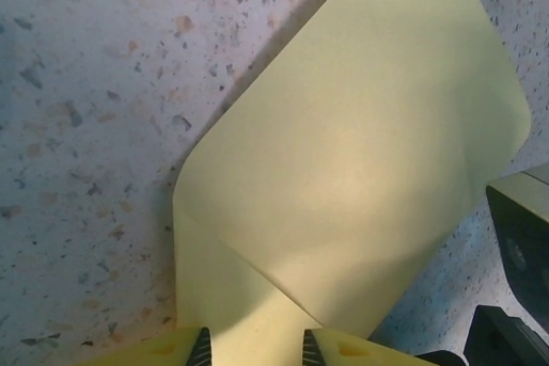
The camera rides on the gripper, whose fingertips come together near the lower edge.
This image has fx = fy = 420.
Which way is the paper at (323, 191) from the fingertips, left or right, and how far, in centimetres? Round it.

The TCP must translate sideways to align with the paper at (323, 191), by 2 cm to the right.

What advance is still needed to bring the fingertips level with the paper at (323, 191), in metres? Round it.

For the fingertips to be even with the paper at (323, 191), the arm must advance 0.04 m.

